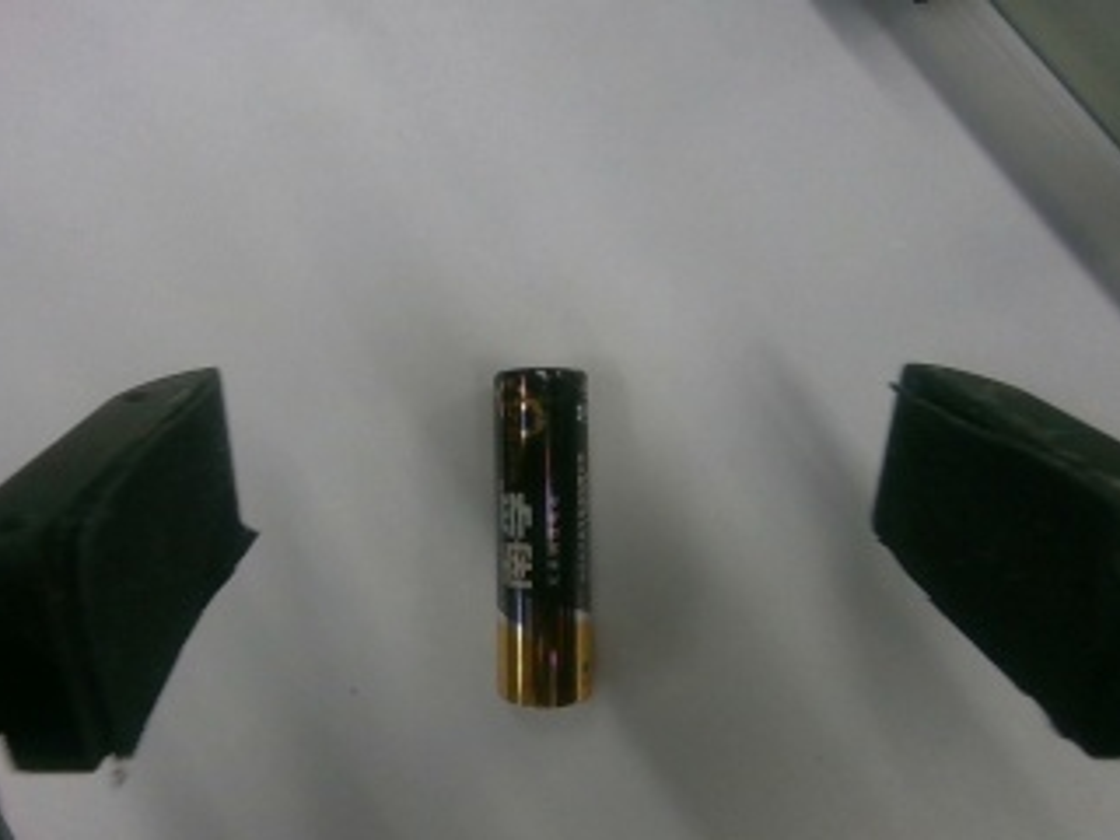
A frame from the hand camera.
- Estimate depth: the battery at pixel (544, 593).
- 4.3 inches
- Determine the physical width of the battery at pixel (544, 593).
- 0.5 inches
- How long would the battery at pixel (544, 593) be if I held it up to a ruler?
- 1.9 inches
